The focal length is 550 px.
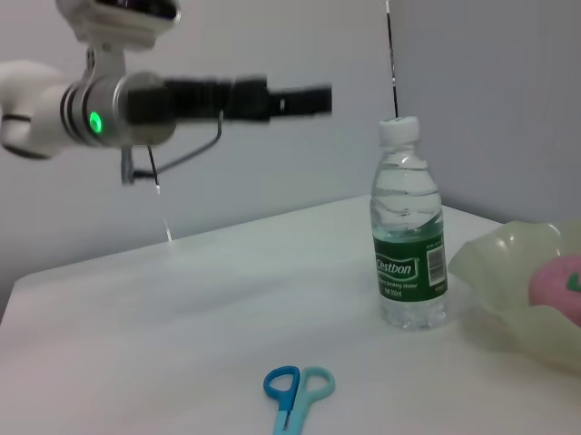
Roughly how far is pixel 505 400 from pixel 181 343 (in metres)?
0.281

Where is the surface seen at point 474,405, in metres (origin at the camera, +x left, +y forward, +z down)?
(-0.118, 0.368, 0.124)

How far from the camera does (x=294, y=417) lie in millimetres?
373

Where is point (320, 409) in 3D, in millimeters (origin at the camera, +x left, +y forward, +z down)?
(-17, 386, 133)

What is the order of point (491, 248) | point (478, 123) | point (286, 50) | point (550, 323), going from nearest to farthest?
point (550, 323) → point (491, 248) → point (478, 123) → point (286, 50)

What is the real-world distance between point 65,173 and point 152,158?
0.118 m

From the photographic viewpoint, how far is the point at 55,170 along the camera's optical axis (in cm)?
76.4

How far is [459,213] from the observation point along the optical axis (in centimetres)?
76.5

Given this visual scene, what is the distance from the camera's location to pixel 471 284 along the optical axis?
0.442 metres

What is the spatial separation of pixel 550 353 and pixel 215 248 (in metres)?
0.475

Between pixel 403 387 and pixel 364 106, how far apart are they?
1.901 feet

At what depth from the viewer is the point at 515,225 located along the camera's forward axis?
0.516 m

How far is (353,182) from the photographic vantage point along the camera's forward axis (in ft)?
3.021

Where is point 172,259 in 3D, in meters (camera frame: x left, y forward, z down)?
(0.166, 0.740, 0.055)

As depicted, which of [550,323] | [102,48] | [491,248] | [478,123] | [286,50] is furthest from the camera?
[286,50]

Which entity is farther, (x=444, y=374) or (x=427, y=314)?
(x=427, y=314)

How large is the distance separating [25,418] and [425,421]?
30.0cm

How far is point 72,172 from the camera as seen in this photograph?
772mm

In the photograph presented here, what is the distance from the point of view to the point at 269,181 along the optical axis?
873 millimetres

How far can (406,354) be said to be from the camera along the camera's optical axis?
438mm

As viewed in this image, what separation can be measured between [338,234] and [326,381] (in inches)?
13.79

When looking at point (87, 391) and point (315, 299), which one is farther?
point (315, 299)

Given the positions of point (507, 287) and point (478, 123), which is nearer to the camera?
point (507, 287)
